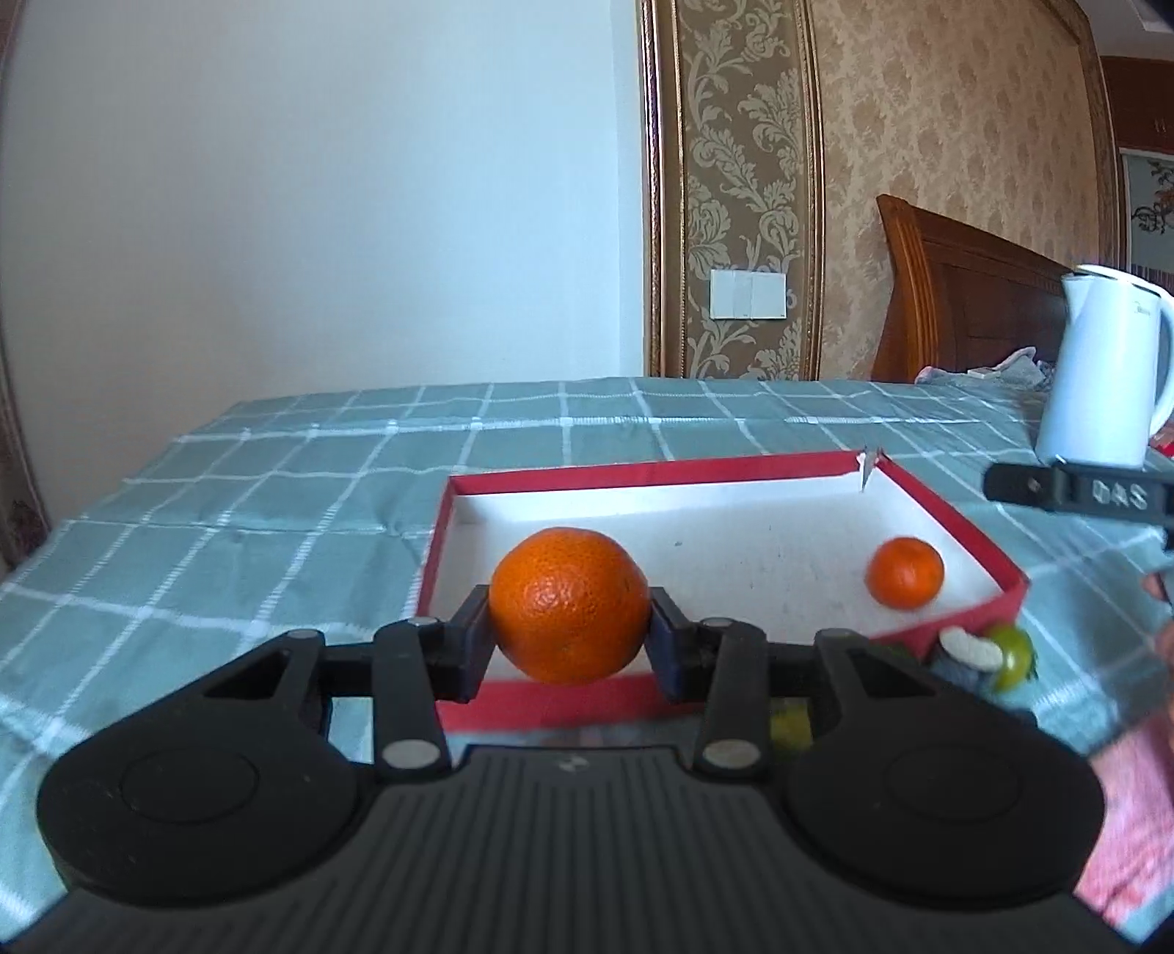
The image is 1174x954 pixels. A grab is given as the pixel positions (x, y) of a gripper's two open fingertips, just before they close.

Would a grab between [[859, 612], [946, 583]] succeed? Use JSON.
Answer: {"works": true}

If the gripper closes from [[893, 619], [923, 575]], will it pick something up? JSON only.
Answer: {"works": true}

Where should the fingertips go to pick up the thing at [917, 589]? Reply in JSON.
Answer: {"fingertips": [[847, 573], [952, 608]]}

